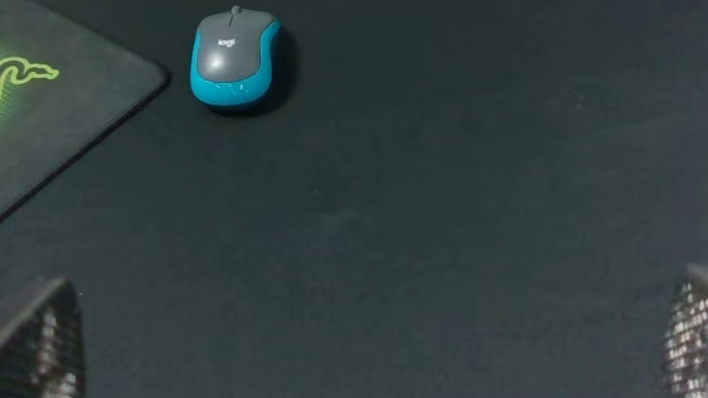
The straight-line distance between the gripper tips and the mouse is 15.7 in.
